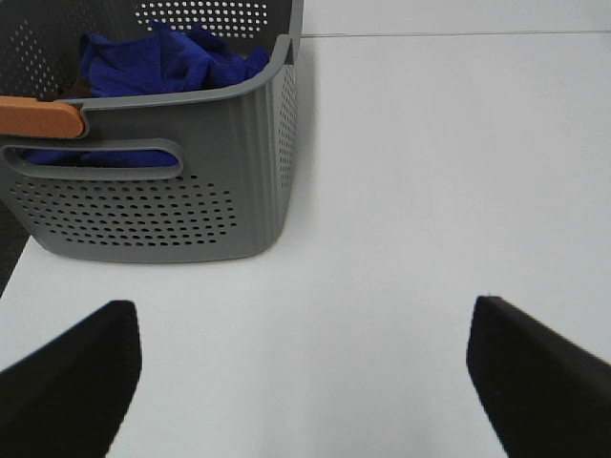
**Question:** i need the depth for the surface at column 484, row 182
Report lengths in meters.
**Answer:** The surface at column 484, row 182 sits about 0.488 meters away.

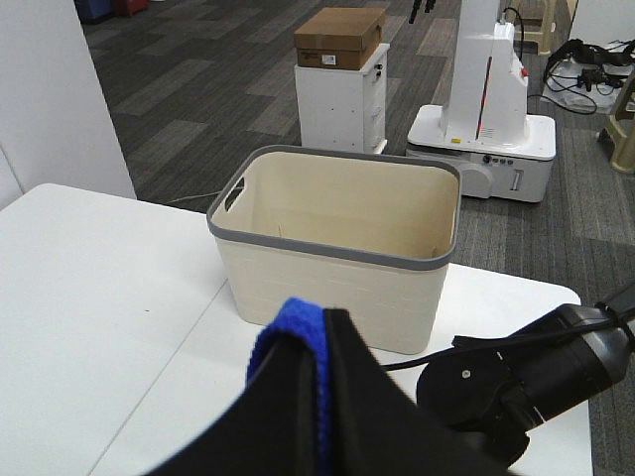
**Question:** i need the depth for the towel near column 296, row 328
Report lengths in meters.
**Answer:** The towel near column 296, row 328 sits about 0.102 meters away.

